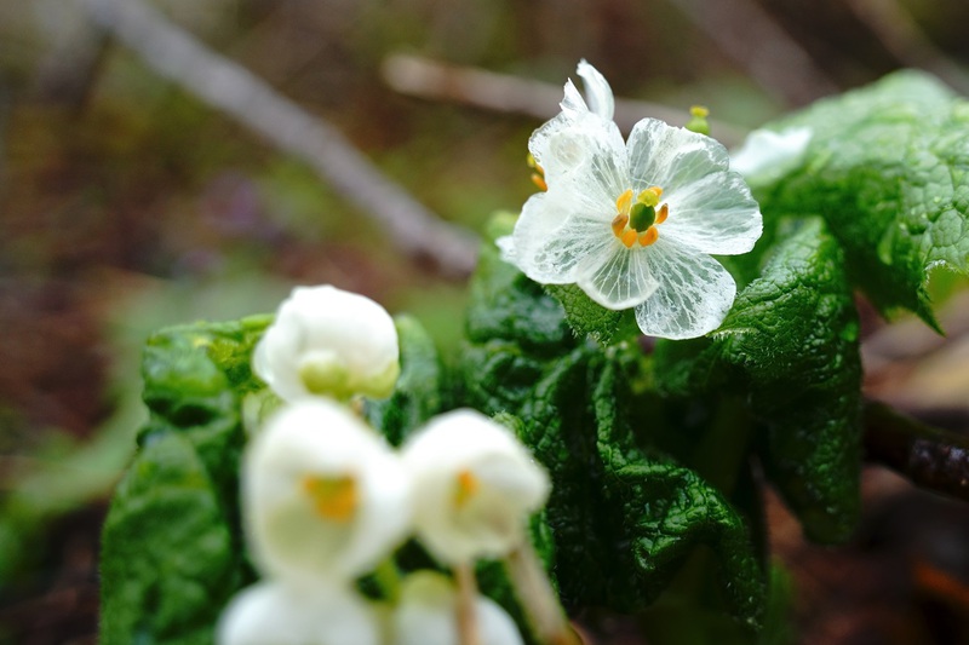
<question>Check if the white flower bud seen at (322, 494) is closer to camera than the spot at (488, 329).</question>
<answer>Yes.</answer>
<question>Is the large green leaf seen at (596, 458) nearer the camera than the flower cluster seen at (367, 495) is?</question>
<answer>No.</answer>
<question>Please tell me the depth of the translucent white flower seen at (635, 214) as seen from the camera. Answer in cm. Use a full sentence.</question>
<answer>Measured from the camera, the translucent white flower seen at (635, 214) is 10.8 centimeters away.</answer>
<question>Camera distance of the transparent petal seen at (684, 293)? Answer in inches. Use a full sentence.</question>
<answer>The distance between the lens and the transparent petal seen at (684, 293) is 4.3 inches.</answer>
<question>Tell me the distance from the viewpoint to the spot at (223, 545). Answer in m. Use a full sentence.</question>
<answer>The z-distance from the camera to the spot at (223, 545) is 0.096 meters.</answer>
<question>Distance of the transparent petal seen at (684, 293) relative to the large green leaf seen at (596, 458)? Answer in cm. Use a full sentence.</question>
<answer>The estimated distance from the transparent petal seen at (684, 293) to the large green leaf seen at (596, 458) is 1.8 centimeters.</answer>
